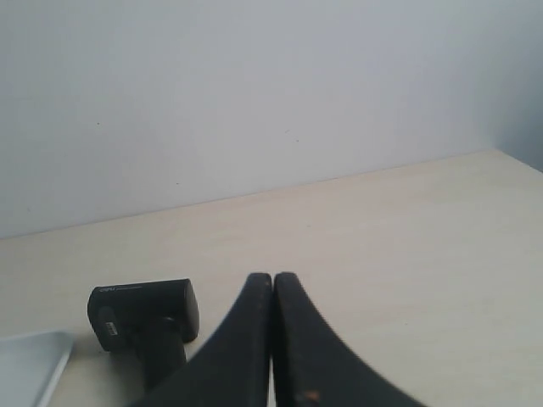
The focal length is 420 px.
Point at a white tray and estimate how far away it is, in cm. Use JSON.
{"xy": [32, 359], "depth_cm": 42.1}
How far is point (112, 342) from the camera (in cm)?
38.5
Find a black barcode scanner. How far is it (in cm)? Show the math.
Pixel: (146, 317)
Opposite edges: (99, 340), (198, 332)
Span in pixels = √((198 − 99)² + (340 − 332)²) = 99 px
Real span ≈ 9.0 cm
Depth = focal length × real span / span in pixels = 420 × 9.0 / 99 = 38.2 cm
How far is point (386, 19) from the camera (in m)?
0.570
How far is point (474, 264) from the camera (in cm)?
44.3
